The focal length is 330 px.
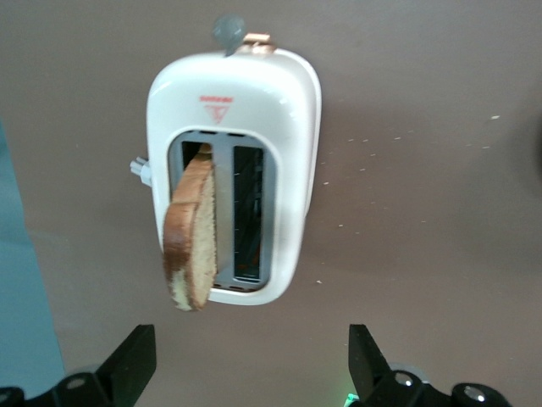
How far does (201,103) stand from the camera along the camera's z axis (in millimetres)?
234

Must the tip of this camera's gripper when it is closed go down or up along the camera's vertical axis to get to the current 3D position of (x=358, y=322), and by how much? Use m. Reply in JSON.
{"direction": "down", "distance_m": 0.120}

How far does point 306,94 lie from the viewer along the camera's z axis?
0.255 meters

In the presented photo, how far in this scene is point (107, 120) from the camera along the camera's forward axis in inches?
16.81

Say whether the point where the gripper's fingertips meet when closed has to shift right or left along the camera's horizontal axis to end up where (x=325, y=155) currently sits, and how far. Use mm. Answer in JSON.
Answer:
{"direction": "right", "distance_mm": 74}

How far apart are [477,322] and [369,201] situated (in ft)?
0.847

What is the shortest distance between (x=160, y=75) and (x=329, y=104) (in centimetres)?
20.5

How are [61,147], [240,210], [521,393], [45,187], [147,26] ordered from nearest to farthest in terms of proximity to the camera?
[240,210], [147,26], [61,147], [45,187], [521,393]

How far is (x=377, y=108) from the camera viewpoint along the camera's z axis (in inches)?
14.66

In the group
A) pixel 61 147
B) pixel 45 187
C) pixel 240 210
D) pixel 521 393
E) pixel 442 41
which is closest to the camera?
pixel 240 210

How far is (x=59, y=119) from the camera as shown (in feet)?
1.432

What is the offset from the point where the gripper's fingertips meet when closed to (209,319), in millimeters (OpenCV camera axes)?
(-100, 130, 397)

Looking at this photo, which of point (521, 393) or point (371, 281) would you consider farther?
point (521, 393)

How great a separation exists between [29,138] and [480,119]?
58.1cm

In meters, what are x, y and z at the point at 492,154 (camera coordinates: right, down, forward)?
(0.252, -0.060, 0.376)

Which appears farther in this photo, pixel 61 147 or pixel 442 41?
pixel 61 147

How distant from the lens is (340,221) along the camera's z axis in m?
0.442

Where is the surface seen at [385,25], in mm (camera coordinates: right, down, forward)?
(116, -187, 336)

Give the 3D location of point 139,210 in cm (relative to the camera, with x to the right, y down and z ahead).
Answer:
(-19.8, 0.6, 48.1)

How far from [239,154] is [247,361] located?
463 mm

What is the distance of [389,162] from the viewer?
39.7 cm

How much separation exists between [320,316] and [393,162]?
26.9 cm

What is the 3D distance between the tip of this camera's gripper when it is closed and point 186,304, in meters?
0.090

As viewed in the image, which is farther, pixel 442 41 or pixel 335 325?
pixel 335 325

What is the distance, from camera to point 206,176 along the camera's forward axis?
24.4 centimetres

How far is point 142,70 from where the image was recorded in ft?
1.285

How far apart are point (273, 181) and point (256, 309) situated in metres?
0.339
